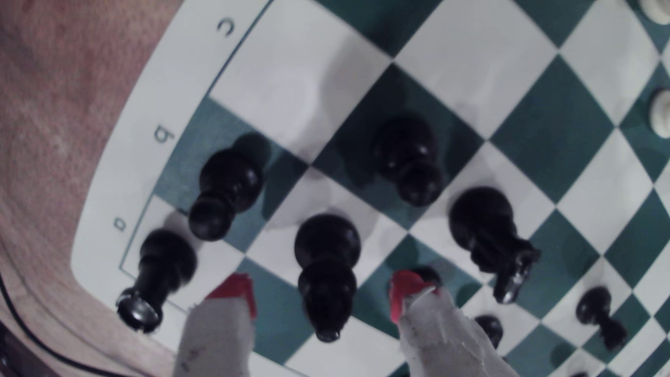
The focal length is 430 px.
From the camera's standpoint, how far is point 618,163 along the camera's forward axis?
0.125 meters

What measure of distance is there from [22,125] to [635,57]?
0.732 ft

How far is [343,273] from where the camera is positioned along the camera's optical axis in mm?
105

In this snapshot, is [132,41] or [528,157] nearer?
[132,41]

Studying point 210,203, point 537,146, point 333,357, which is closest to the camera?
point 210,203

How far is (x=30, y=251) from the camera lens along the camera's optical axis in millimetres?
132

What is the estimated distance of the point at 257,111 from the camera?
0.376 ft

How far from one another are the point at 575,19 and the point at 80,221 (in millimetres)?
180

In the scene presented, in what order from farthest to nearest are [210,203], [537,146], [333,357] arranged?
[333,357], [537,146], [210,203]

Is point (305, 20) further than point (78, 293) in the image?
No

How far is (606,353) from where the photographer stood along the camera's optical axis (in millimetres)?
167

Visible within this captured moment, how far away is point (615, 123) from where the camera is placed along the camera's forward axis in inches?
4.70

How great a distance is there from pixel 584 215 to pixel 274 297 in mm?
113

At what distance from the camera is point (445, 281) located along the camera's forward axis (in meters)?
0.141

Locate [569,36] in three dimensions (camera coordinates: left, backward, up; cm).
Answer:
(-6.7, -10.7, 5.0)

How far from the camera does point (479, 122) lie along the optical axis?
11.8 cm

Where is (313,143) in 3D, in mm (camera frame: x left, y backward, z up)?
(11, -119, 15)

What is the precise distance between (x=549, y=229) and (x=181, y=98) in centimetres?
12.5

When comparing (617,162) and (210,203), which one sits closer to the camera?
(210,203)

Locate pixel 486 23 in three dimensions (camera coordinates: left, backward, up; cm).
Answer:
(-3.8, -10.6, 4.9)

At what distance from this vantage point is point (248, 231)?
13.0 cm

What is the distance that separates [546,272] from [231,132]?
11.8 centimetres

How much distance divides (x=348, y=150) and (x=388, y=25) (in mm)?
37
